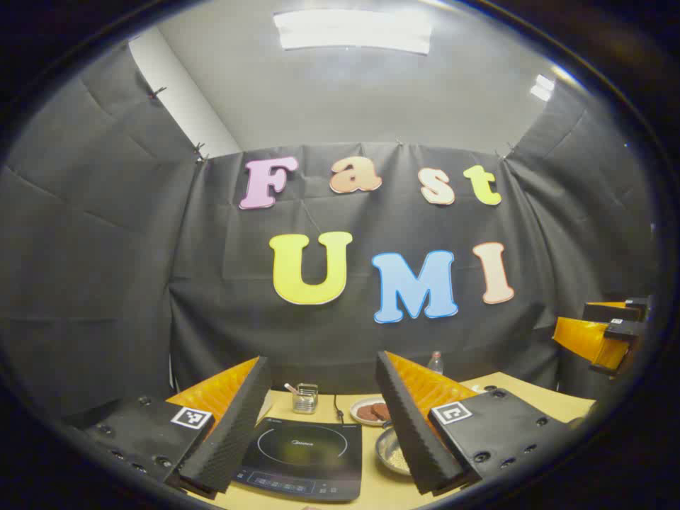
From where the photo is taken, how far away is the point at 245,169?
1.150m

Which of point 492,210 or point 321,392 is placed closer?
point 321,392

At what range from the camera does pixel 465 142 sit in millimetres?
2216

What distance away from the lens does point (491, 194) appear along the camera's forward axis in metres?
1.049

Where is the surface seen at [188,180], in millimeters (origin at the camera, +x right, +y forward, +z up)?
(-902, 1082, 523)

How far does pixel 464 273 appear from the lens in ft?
2.992

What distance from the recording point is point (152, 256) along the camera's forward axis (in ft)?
2.509

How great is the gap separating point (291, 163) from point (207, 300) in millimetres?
914

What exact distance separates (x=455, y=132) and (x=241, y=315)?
2.972 metres

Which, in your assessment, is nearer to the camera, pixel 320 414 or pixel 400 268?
pixel 320 414

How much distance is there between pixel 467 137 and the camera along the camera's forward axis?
2.127 meters

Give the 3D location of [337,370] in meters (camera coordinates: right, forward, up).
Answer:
(0.001, 0.802, -0.527)

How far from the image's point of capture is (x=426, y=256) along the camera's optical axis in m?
0.943

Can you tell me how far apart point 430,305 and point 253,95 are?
270.6cm

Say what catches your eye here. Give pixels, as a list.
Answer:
- small glass jar (306, 398)
- pot (392, 450)
- cooktop (302, 457)
- table (535, 396)

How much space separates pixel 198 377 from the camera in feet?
2.437

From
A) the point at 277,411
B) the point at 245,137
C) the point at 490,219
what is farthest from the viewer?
the point at 245,137

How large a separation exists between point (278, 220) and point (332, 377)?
32.21 inches
